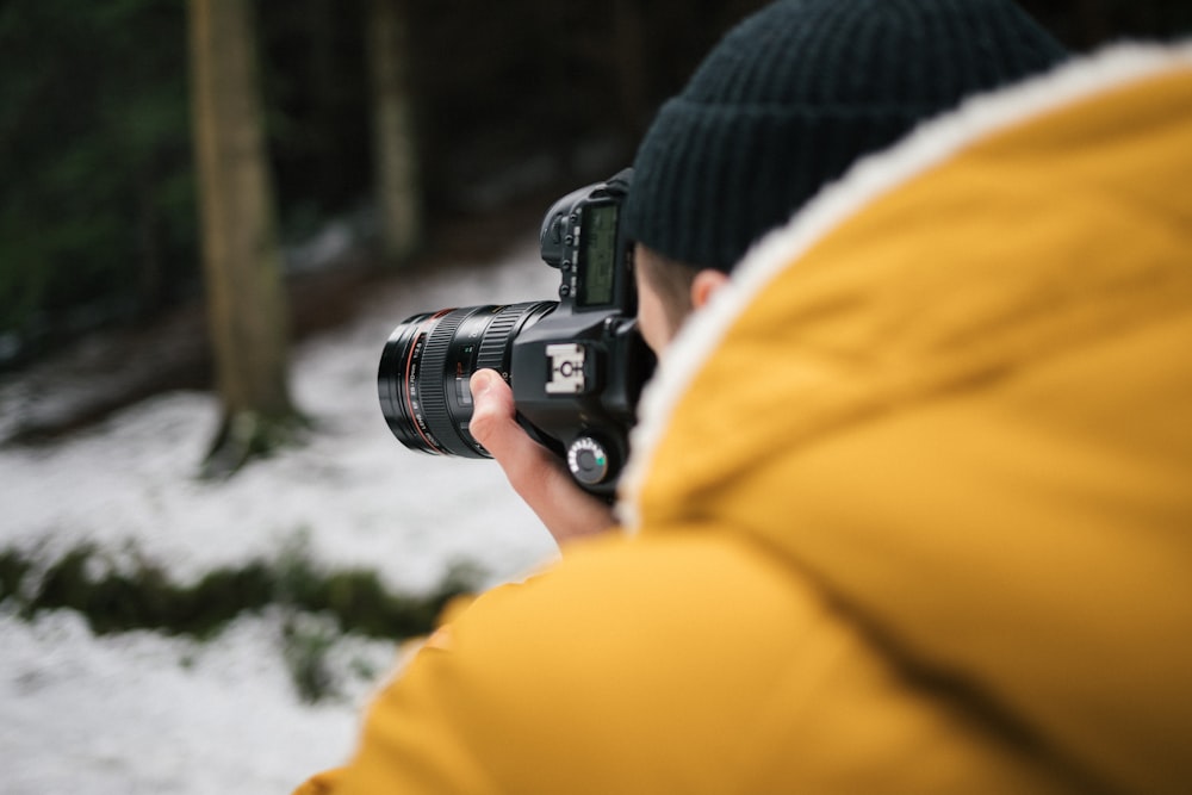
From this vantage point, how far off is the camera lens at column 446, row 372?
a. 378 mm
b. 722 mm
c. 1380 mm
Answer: b
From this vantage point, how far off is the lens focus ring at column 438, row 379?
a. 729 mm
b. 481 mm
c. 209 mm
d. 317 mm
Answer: a
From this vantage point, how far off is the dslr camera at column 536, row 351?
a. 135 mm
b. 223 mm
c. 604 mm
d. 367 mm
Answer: c
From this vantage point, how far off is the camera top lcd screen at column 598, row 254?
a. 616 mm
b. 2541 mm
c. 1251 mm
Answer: a
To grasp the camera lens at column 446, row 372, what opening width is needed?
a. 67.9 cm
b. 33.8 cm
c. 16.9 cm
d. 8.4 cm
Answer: d
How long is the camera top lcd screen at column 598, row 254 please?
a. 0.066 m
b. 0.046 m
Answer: b
